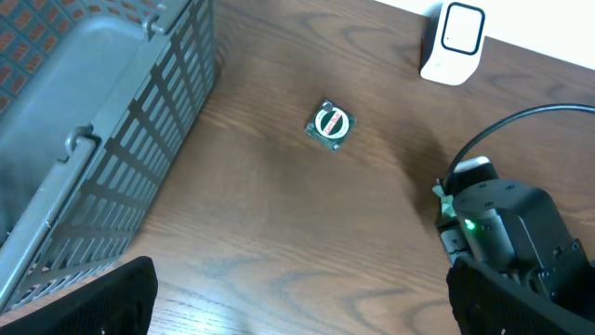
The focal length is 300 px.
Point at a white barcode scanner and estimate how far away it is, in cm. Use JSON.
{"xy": [456, 32], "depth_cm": 51.4}
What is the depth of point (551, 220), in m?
0.230
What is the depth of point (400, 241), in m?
0.487
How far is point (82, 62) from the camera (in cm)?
46.4
